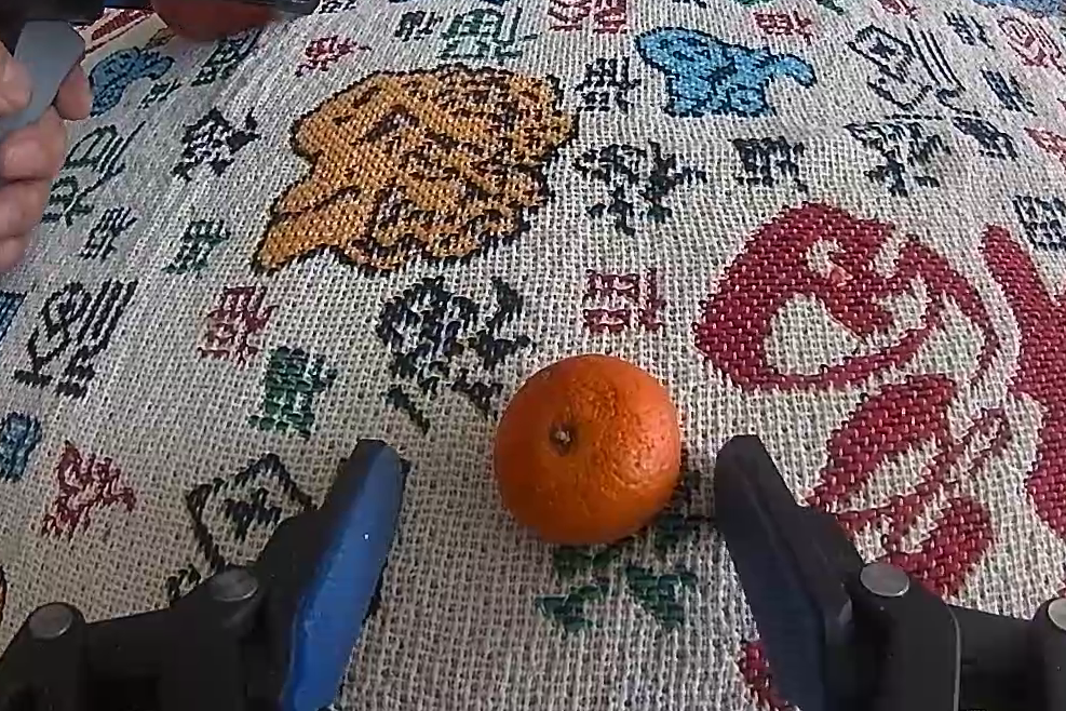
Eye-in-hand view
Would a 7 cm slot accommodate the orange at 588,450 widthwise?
Yep.

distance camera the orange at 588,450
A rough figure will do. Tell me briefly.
The depth of the orange at 588,450 is 11 cm.

